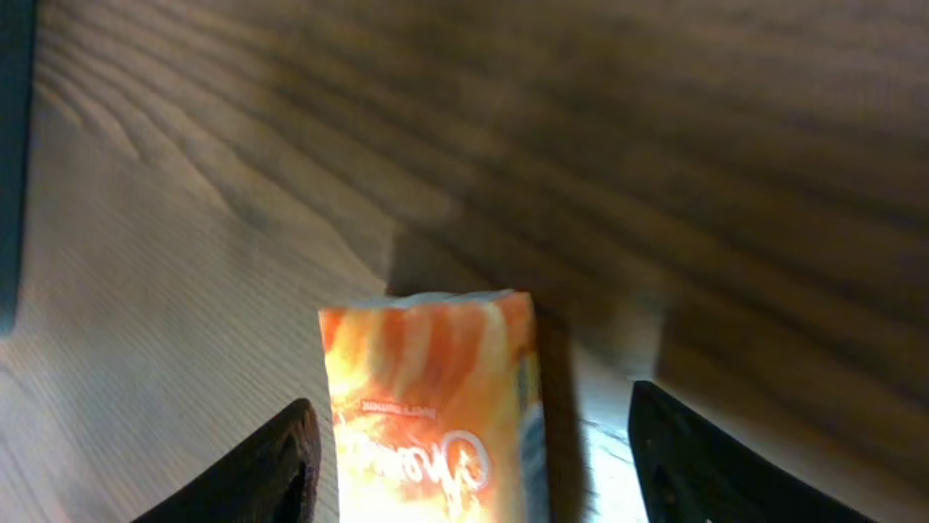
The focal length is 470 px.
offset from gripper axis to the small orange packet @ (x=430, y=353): 0.01 m left; 0.01 m up
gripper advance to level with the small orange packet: 0.01 m
